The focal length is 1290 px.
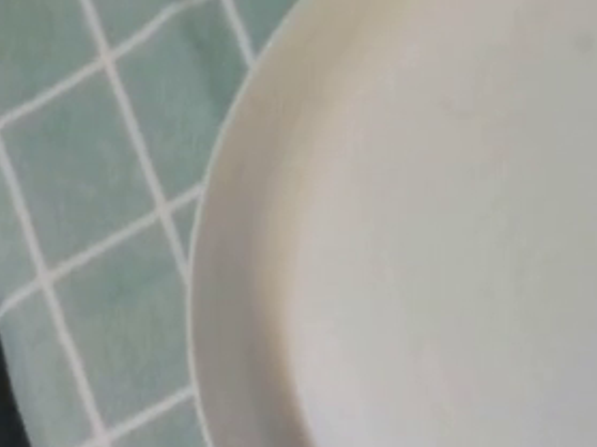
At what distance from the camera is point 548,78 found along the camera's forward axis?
1.057 ft

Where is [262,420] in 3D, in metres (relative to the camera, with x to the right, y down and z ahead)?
(-0.010, 0.052, 0.342)

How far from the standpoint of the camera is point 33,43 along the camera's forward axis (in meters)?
0.401

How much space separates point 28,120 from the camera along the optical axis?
1.308 ft

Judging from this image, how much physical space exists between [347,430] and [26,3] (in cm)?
16.7

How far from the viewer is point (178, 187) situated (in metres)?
0.374

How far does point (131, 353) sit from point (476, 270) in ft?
0.353

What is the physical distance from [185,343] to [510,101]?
0.379ft

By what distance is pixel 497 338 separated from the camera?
1.056ft

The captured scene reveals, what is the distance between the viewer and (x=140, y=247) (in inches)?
14.87

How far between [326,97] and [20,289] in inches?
4.56

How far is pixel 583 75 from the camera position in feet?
1.044

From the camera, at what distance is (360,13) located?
1.113 feet

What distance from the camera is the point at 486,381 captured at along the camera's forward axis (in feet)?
1.056

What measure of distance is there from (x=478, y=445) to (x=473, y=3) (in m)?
0.113

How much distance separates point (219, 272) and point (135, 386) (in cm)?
4.9

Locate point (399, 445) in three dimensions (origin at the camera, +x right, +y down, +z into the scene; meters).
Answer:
(0.026, 0.057, 0.331)

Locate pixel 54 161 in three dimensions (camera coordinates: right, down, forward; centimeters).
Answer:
(-7.2, -1.8, 39.4)
